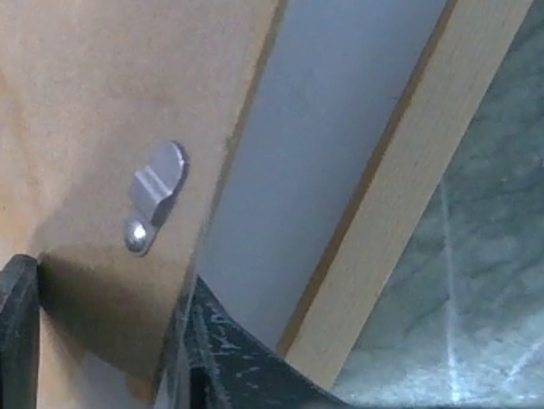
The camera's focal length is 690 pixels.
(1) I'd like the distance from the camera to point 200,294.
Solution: 118mm
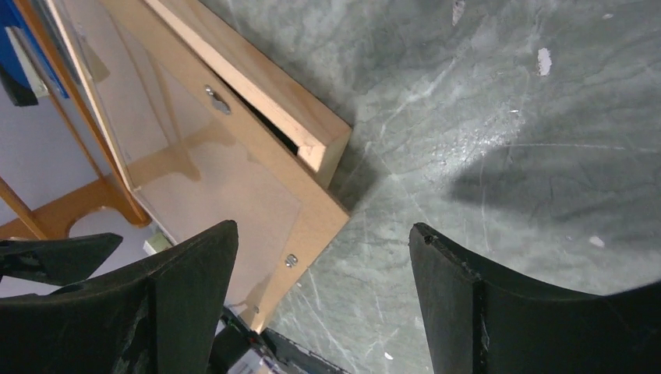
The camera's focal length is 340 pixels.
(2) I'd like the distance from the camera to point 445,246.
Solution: 108mm
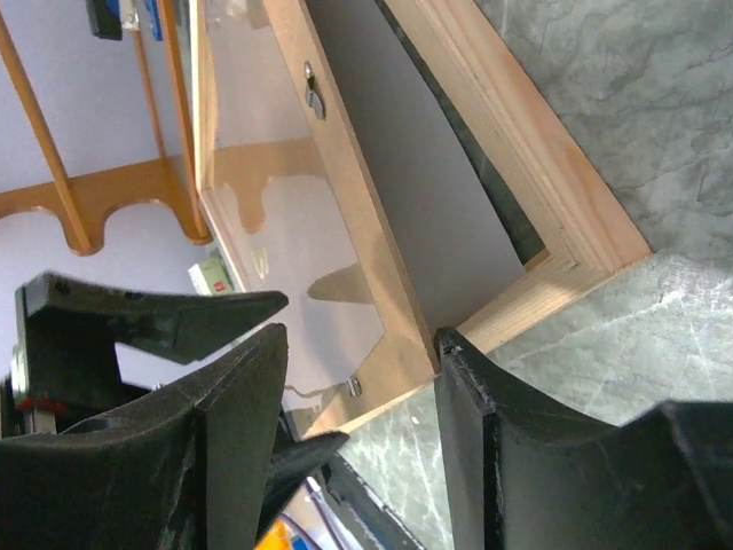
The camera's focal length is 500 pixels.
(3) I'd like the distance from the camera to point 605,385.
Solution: 174mm
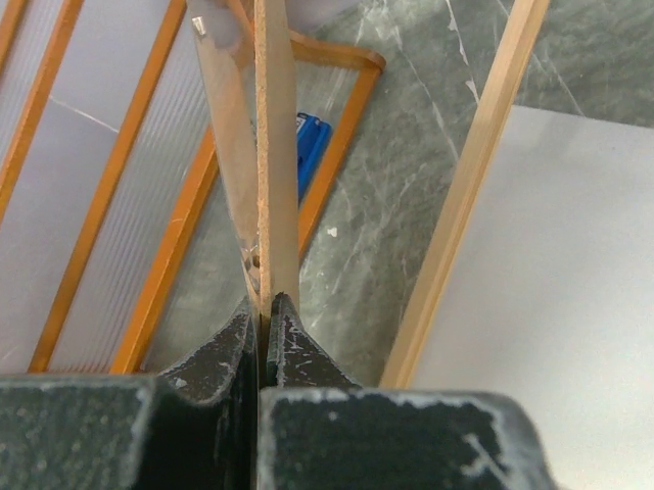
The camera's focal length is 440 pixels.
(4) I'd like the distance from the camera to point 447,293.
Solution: 434mm
